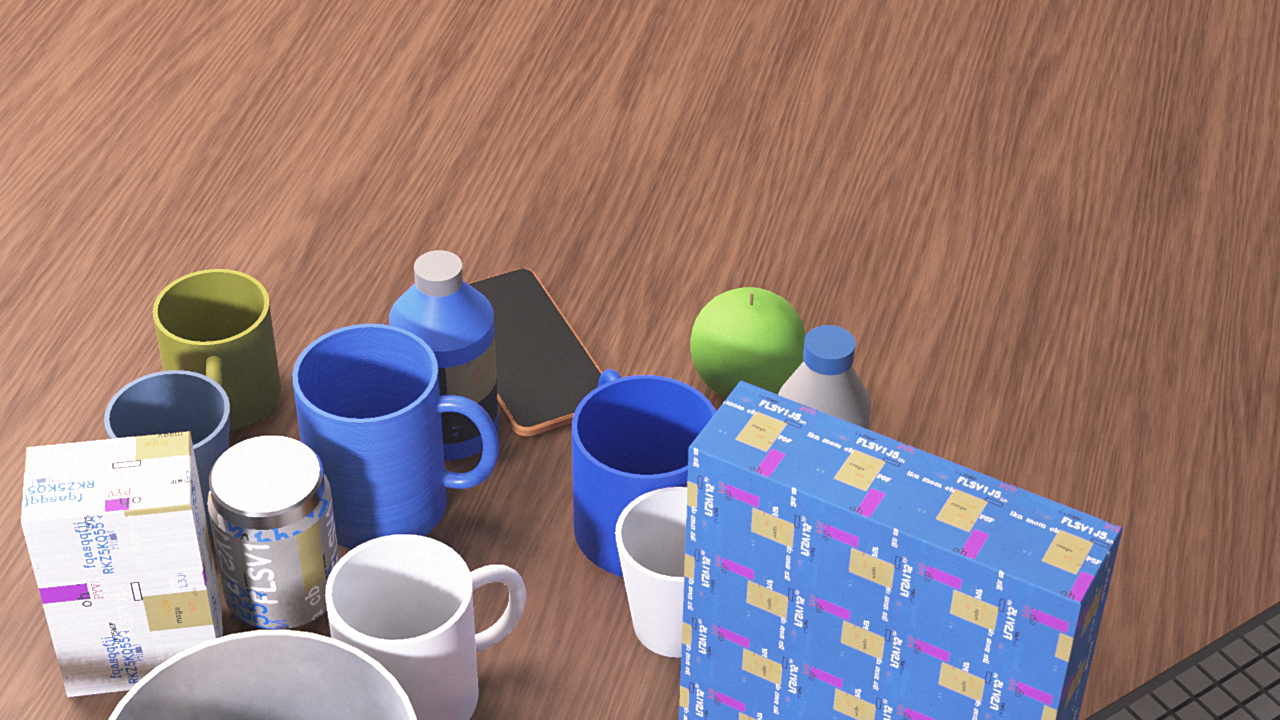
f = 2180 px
The segment joining the mug @ <388, 451> and the box @ <120, 556> has a length of 0.18 m.
Of the spot at <767, 592> and the phone @ <535, 354>, nearest the camera position is the spot at <767, 592>.
Along the camera's viewing axis, the mug @ <388, 451> is 1.32 m out.
Going straight from the phone @ <535, 354> to the spot at <795, 385> covers 0.26 m.
The straight-line distance between the spot at <331, 555> and the spot at <984, 468> is 0.43 m.
The distance from the camera to the spot at <415, 462> is 1.34 m.
Measured from the camera, the box @ <120, 556> is 1.22 m away.
Measured from the camera, the closer of the spot at <984, 468> and the spot at <938, 647> is the spot at <938, 647>.
